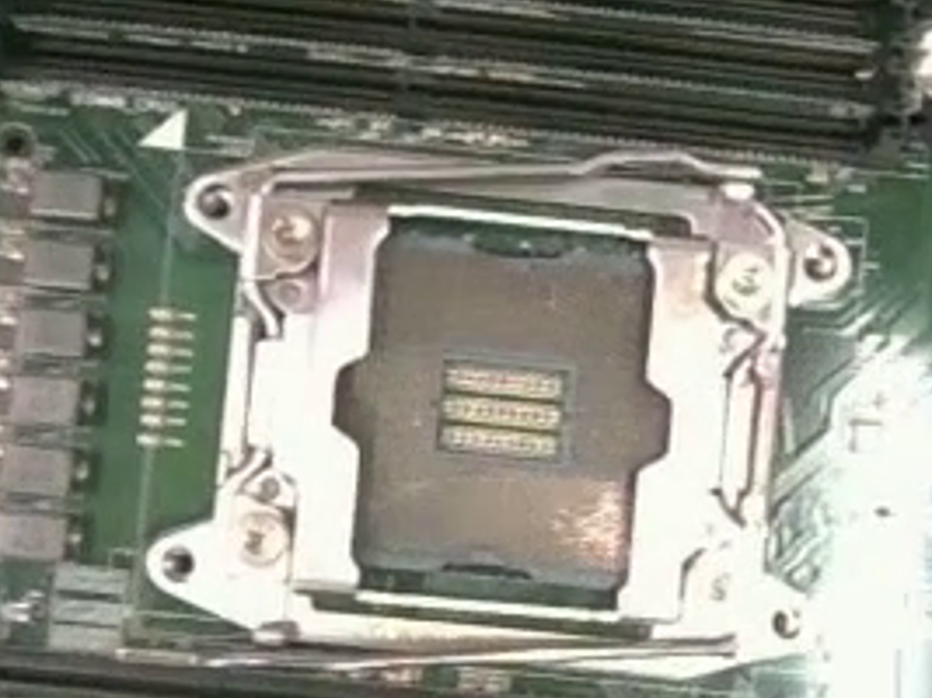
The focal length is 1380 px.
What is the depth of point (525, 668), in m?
0.211
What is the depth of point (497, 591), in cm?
21.0
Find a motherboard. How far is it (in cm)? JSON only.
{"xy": [277, 410], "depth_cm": 20.7}
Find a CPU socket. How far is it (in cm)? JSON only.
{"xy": [500, 420], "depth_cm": 21.0}
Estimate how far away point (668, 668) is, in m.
0.212
